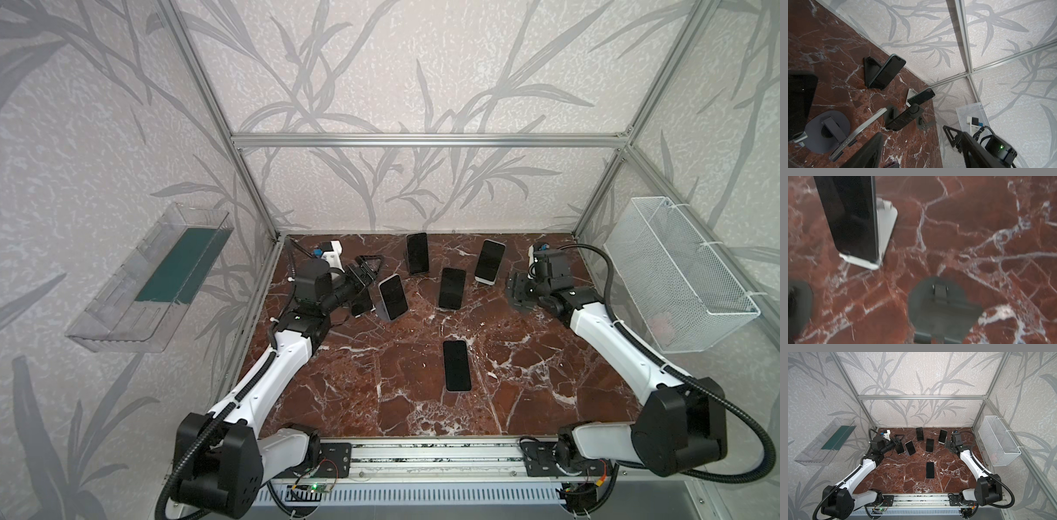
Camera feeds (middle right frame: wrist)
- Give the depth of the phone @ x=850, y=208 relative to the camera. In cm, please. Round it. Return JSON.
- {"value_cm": 21}
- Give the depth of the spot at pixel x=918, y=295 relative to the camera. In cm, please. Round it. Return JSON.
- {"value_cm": 28}
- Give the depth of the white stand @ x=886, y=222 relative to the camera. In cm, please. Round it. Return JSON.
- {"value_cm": 31}
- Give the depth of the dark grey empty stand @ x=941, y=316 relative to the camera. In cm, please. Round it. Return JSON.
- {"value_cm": 20}
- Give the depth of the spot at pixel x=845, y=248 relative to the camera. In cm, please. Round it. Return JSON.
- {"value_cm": 26}
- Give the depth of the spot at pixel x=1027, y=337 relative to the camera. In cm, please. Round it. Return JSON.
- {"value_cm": 27}
